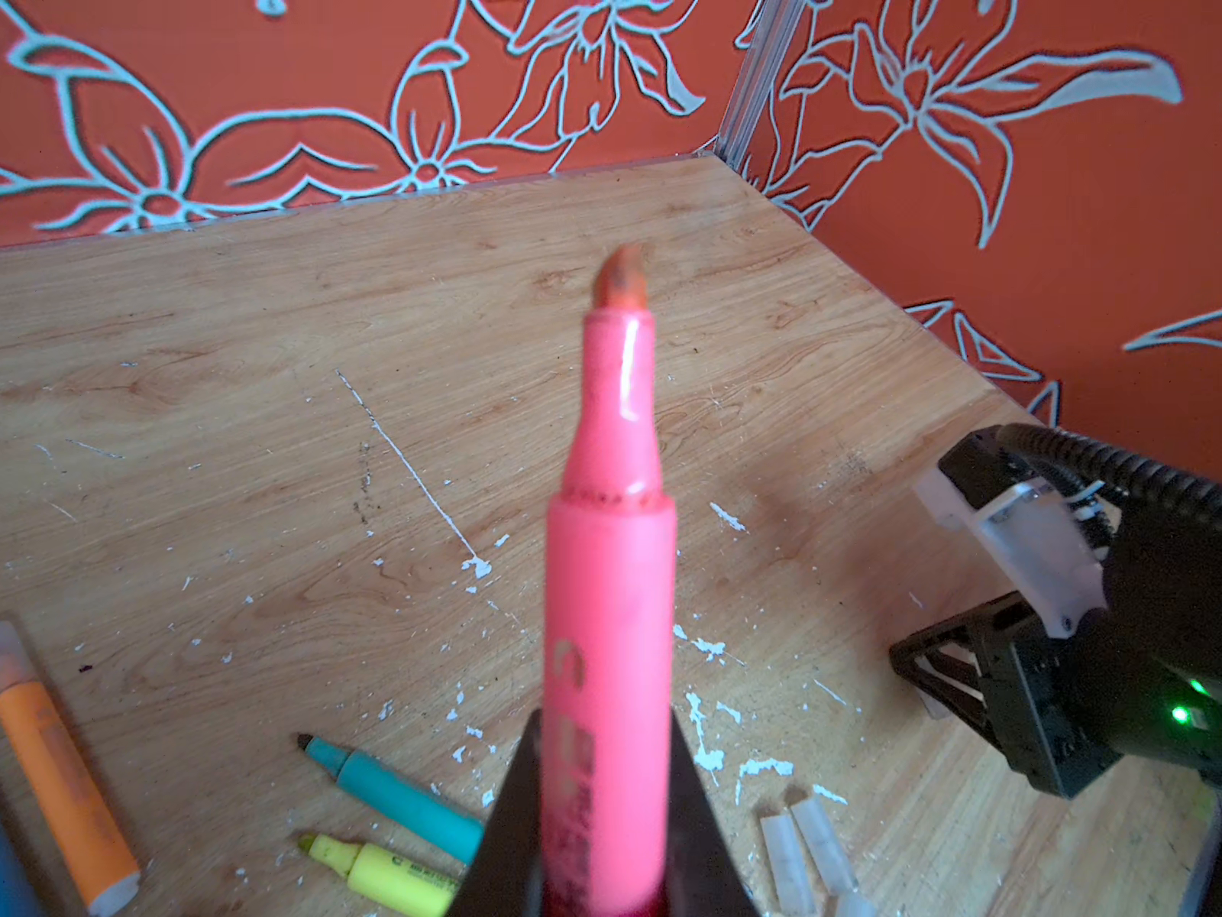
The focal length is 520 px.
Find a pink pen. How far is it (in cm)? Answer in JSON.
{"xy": [610, 513], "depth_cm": 5.2}
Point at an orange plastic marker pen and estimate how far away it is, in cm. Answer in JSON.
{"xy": [81, 823], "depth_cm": 20.3}
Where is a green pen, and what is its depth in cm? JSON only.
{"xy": [356, 769], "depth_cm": 22.9}
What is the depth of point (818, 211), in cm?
70.8
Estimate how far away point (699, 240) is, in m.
0.577
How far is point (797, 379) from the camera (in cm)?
47.1
